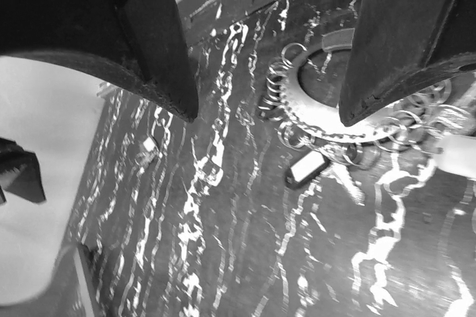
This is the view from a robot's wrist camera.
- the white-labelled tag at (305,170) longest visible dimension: 40 mm
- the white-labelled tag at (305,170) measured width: 20 mm
